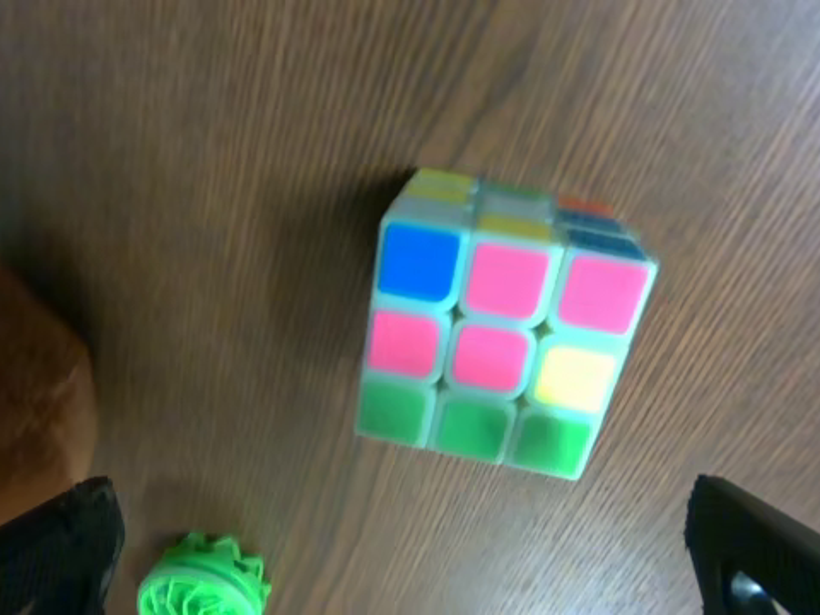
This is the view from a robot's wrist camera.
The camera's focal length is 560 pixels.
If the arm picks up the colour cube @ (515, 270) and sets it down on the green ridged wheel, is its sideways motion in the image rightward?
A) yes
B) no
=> B
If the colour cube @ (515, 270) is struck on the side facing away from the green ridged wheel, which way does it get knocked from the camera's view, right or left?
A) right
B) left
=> B
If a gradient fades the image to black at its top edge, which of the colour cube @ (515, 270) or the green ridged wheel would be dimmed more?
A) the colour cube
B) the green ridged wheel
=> A
